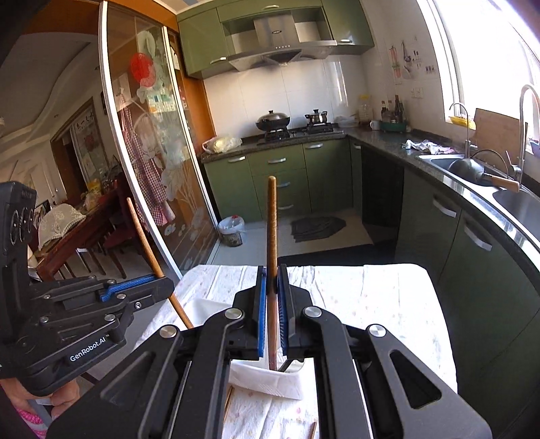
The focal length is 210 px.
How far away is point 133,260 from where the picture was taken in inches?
78.09

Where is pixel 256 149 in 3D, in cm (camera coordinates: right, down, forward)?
(-9.6, -60.7, 164.3)

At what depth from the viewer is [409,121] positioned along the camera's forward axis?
1.268m

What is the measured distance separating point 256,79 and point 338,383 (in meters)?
2.311

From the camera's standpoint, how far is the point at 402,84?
1.150 m

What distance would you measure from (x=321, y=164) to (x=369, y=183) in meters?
0.512

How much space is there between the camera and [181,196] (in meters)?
1.398

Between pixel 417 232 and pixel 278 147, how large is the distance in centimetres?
124.2

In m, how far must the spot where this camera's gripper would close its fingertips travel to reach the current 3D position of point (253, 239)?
1.788

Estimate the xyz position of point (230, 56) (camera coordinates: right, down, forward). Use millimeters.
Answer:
(-315, -1389, 1310)

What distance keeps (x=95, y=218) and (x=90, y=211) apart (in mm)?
166

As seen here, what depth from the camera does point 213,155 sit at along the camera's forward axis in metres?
1.724

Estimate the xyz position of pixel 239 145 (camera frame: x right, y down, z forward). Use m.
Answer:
(-0.273, -0.726, 1.844)

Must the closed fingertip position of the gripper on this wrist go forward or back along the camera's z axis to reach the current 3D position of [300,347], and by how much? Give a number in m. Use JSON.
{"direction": "back", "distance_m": 0.064}

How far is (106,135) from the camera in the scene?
82.77 inches

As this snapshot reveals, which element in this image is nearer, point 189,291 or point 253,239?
point 189,291

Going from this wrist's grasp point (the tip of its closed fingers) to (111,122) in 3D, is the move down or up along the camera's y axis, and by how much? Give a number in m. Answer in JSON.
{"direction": "up", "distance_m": 0.533}

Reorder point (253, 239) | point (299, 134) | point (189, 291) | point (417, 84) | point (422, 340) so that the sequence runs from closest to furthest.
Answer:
point (422, 340)
point (189, 291)
point (417, 84)
point (299, 134)
point (253, 239)

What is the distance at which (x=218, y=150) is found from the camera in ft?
5.629

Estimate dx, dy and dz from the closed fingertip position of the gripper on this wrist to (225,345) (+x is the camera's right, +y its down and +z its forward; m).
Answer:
(-0.016, 0.005, -0.068)

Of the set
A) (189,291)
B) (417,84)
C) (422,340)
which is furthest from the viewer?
(417,84)

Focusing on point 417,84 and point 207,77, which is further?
point 207,77

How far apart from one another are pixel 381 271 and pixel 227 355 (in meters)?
0.418

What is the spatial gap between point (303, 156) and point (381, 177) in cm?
74.7

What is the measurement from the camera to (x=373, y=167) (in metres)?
1.149

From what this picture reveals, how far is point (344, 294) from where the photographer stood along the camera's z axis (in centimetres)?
36.6
